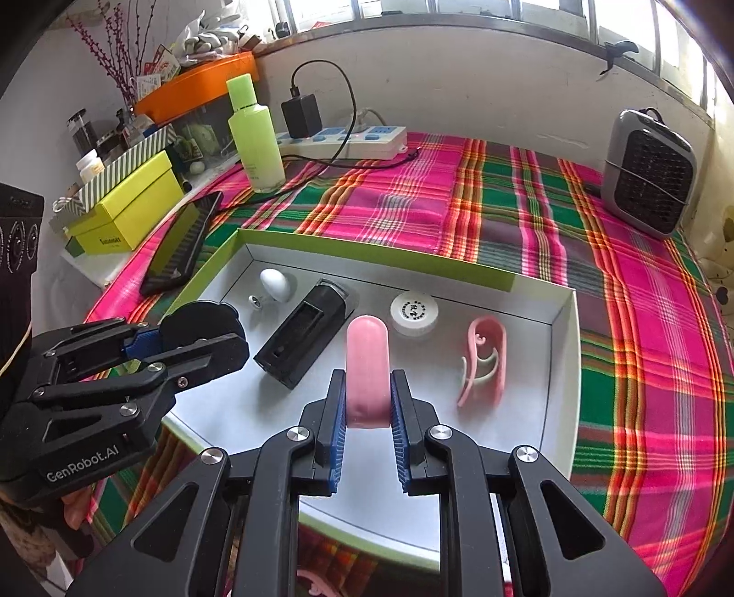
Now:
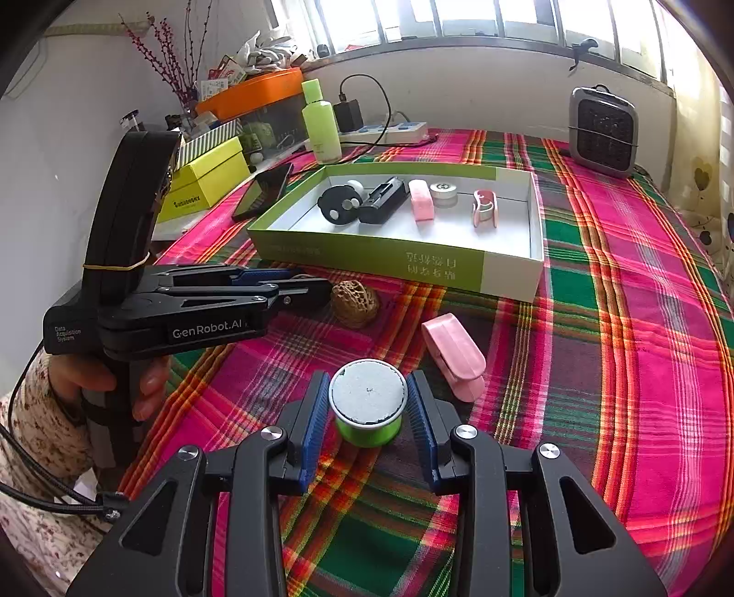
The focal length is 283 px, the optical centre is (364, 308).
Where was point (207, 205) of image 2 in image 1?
[130, 247]
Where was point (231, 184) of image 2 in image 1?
[158, 214]
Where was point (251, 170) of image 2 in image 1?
[185, 190]
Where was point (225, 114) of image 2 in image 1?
[161, 116]
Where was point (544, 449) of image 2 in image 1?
on the gripper
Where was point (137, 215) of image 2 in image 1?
moved
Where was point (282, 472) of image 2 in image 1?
on the gripper
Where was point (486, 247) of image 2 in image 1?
hidden
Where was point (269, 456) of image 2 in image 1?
on the gripper
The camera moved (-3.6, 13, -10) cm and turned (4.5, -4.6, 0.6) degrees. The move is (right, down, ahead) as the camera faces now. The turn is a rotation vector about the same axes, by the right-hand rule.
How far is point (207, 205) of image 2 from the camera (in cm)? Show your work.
In image 1: (130, 247)
Lens distortion: too large to triangulate
Depth ≈ 44.5 cm
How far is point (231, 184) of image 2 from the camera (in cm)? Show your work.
In image 1: (158, 214)
Lens distortion: too large to triangulate
Depth ≈ 48.7 cm
